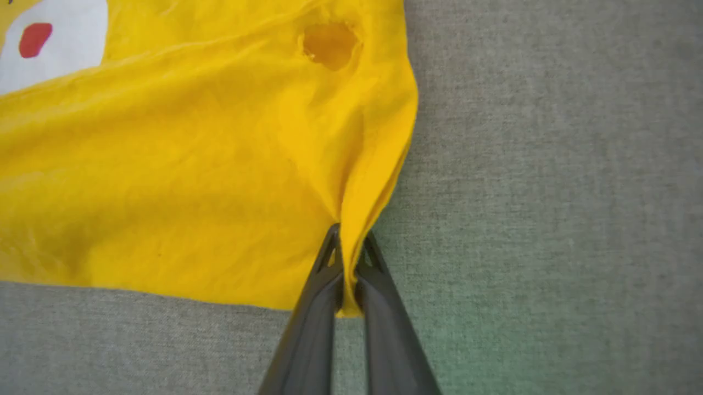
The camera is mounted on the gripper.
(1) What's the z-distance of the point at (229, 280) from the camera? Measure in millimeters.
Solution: The camera is 101 millimetres from the point at (229, 280).
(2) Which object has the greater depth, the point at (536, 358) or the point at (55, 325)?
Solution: The point at (55, 325) sits farther back.
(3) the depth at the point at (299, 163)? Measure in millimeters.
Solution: 98 millimetres, roughly.
